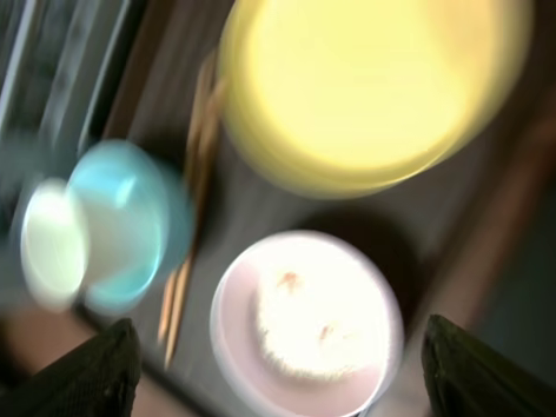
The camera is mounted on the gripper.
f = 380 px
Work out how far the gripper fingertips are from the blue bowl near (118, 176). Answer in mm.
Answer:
248
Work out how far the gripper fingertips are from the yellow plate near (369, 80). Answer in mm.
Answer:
220
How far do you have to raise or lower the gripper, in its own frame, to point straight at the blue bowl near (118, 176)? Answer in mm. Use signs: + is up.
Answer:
-29
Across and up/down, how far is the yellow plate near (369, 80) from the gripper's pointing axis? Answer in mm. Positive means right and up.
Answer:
[65, 43]
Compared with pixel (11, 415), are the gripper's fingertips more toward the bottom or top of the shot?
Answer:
top
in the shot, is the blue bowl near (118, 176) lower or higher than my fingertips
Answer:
higher
